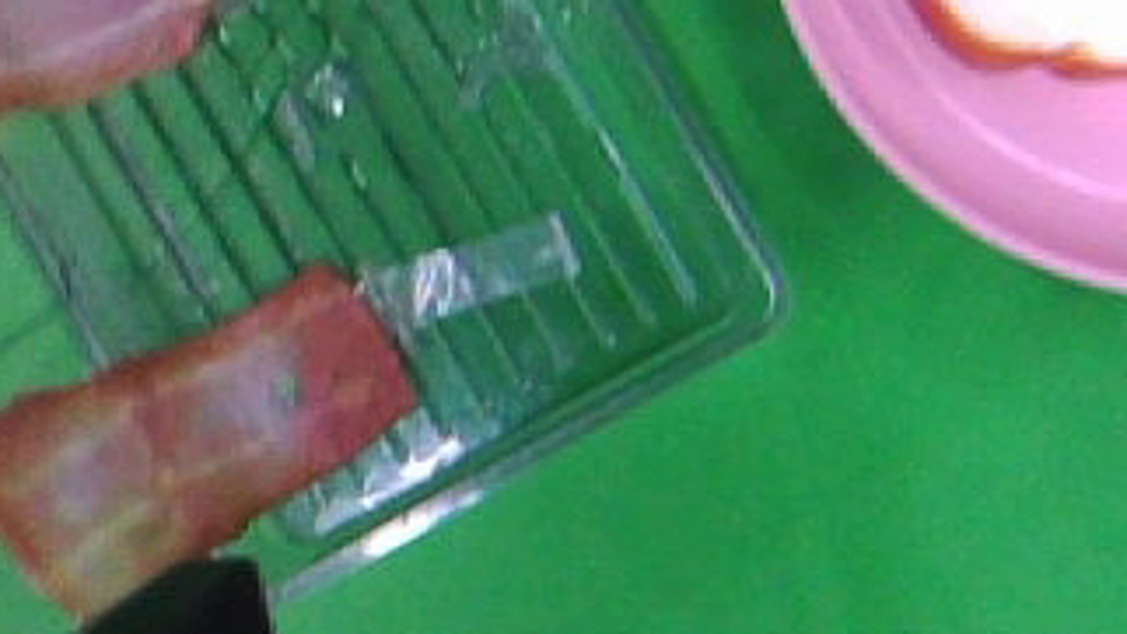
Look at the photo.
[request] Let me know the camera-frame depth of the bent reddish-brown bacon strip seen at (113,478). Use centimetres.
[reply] 33.0
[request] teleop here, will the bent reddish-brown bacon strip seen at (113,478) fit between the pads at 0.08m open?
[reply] yes
